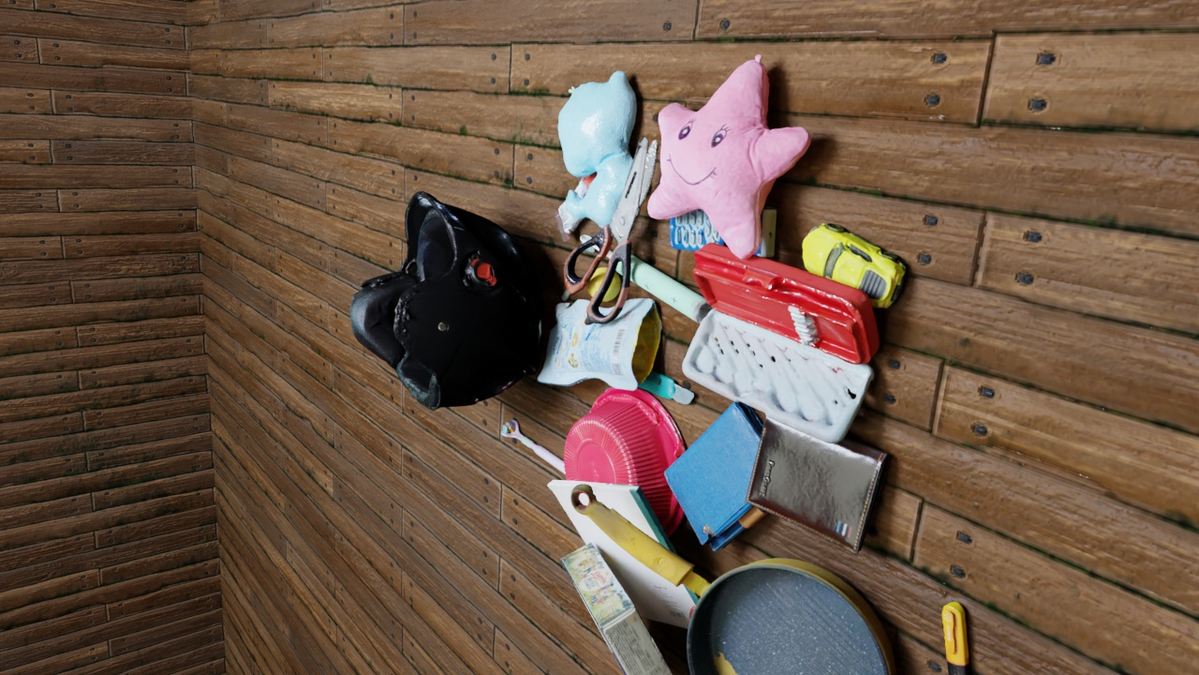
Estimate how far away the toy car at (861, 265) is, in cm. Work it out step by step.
Edges: (803, 238), (901, 291)
Physical span ≈ 9.7 cm
Span in the image = √((901 − 803)² + (291 − 238)²) = 111 px
Focal length ≈ 860 px
Depth = focal length × physical span / span in the image = 860 × 9.7 / 111 = 75.2 cm
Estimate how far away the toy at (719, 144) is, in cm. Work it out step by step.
Edges: (756, 55), (676, 217)
Physical span ≈ 17.2 cm
Span in the image = √((756 − 676)² + (217 − 55)²) = 181 px
Depth = focal length × physical span / span in the image = 860 × 17.2 / 181 = 81.7 cm
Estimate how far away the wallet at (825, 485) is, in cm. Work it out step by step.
Edges: (753, 468), (873, 503)
Physical span ≈ 11.5 cm
Span in the image = √((873 − 753)² + (503 − 468)²) = 125 px
Depth = focal length × physical span / span in the image = 860 × 11.5 / 125 = 79.1 cm
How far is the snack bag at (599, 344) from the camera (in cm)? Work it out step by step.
Edges: (547, 344), (659, 344)
Physical span ≈ 13.4 cm
Span in the image = 659 − 547 = 112 px
Depth = focal length × physical span / span in the image = 860 × 13.4 / 112 = 102.9 cm
